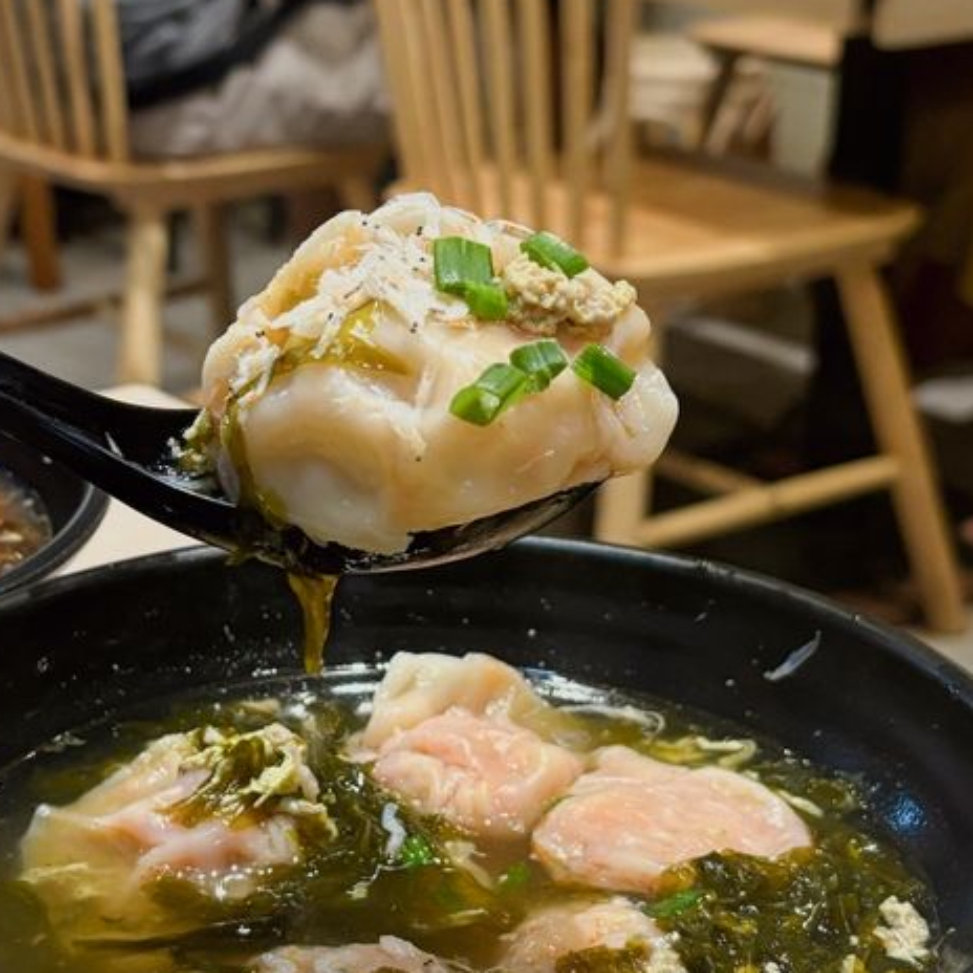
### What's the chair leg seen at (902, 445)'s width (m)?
Looks like 0.036 meters.

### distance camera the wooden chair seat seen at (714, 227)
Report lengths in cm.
Around 230.5 centimeters.

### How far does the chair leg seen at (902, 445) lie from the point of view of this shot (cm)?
I'd say 243.9 centimeters.

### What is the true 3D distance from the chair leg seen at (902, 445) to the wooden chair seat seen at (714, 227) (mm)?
Around 291 millimeters.

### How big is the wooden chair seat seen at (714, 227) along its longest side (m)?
Somewhere around 0.429 meters.

